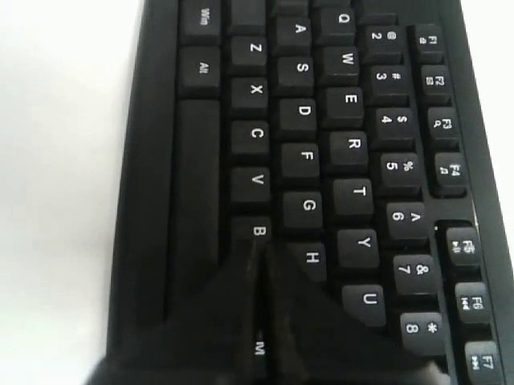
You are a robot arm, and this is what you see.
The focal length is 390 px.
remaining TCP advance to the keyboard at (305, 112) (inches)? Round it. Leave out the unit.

2

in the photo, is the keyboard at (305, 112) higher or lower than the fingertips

higher

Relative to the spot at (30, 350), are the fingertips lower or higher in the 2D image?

higher

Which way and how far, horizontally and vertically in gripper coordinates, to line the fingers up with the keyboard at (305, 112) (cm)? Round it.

right: 2 and up: 4

